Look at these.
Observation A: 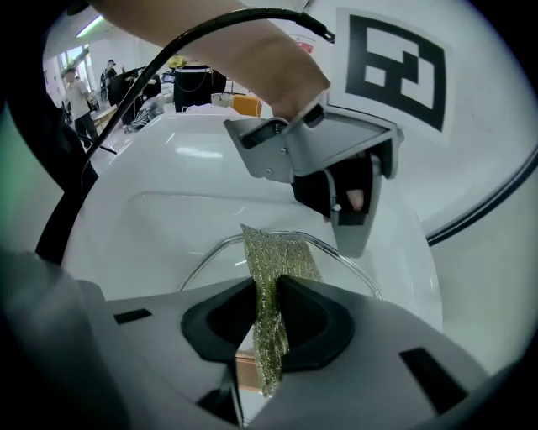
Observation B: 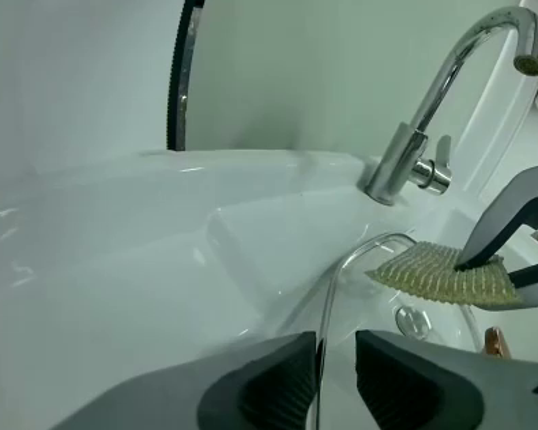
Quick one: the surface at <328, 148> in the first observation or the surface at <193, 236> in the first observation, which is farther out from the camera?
surface at <193, 236> in the first observation
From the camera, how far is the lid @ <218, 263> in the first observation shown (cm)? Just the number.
18.2
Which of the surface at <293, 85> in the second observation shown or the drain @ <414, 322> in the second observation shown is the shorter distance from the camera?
drain @ <414, 322> in the second observation shown
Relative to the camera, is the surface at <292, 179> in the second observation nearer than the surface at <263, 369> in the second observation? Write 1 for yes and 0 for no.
0
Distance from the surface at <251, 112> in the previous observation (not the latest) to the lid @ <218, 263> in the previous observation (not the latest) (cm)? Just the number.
173.5
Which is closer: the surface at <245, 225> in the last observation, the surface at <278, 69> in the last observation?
surface at <245, 225> in the last observation
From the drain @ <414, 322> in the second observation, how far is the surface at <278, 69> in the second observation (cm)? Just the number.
45.9
